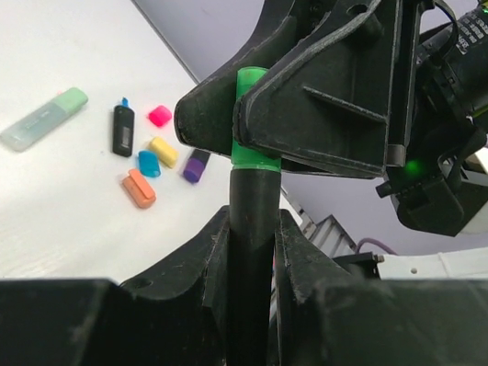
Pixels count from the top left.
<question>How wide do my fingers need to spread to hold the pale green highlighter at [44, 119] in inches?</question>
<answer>1.1</answer>
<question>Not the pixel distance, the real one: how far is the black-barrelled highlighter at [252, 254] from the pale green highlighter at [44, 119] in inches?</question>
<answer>14.0</answer>
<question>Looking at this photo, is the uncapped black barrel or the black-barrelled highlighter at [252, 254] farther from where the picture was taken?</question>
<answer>uncapped black barrel</answer>
